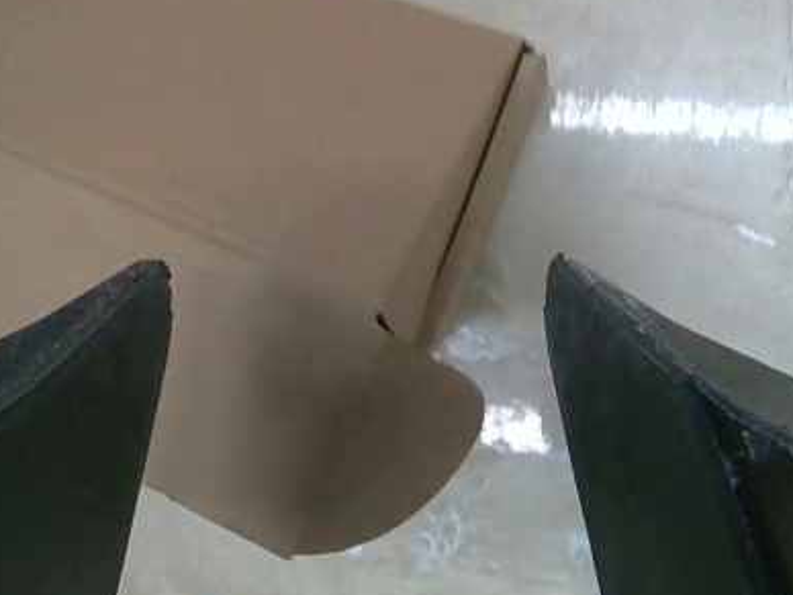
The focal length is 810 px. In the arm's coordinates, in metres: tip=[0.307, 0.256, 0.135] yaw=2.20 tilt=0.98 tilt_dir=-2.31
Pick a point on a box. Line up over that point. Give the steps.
Box: pixel (121, 90)
Where the gripper would land: (398, 270)
Error right in the image ≈ -0.074 m
Error up in the image ≈ 0.046 m
Image right, in the arm's axes = (cos(yaw), sin(yaw)) = (cos(2.20), sin(2.20)) = (-0.589, 0.808)
Image up, in the arm's axes = (-sin(yaw), cos(yaw)) = (-0.808, -0.589)
Move = error right * image right + error up * image up = -0.074 * (-0.589, 0.808) + 0.046 * (-0.808, -0.589) = (0.006, -0.087) m
New position = tip + move = (0.307, 0.256) + (0.006, -0.087) = (0.313, 0.169) m
Distance to move = sqrt(0.006^2 + (-0.087)^2) = 0.087 m
Lined up before the move (within 0.02 m)? 0.087 >= 0.02, so no
